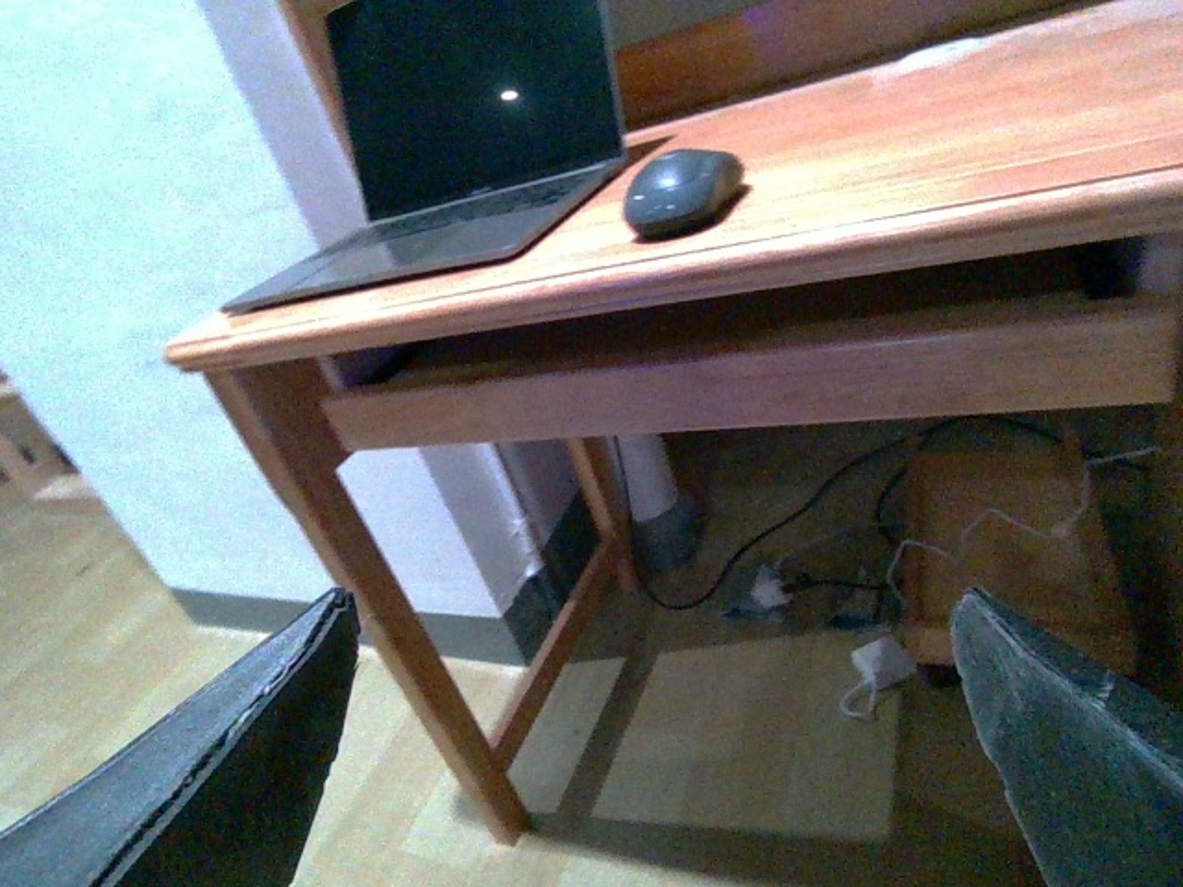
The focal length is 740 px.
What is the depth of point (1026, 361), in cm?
33.6
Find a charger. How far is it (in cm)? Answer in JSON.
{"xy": [873, 662], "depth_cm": 100.6}
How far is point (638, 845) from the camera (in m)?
0.92
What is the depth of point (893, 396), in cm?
36.9
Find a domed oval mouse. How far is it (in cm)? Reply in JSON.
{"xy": [682, 191], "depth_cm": 38.7}
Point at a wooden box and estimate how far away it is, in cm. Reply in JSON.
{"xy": [1008, 536], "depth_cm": 99.3}
